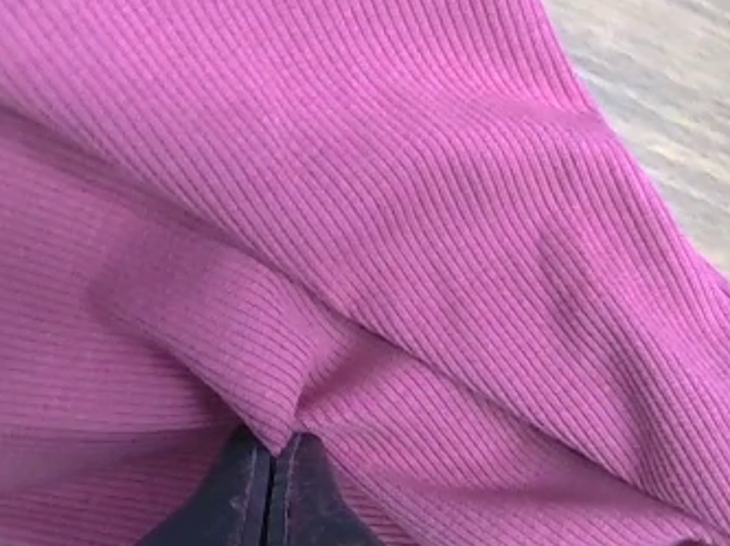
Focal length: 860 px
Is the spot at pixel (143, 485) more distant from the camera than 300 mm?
no
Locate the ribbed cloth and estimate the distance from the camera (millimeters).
(261, 145), 128 mm
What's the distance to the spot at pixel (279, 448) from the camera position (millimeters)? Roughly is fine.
128
